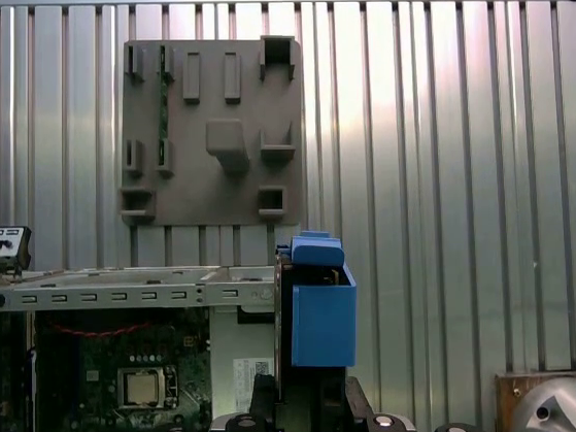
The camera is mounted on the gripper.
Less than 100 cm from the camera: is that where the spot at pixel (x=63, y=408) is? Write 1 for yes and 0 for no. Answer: 1
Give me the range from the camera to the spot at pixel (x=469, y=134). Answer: 49.3 cm.
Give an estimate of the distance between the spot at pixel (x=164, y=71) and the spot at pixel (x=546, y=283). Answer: Roughly 50.9 cm.
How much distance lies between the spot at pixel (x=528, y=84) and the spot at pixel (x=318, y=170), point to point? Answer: ~28.0 cm
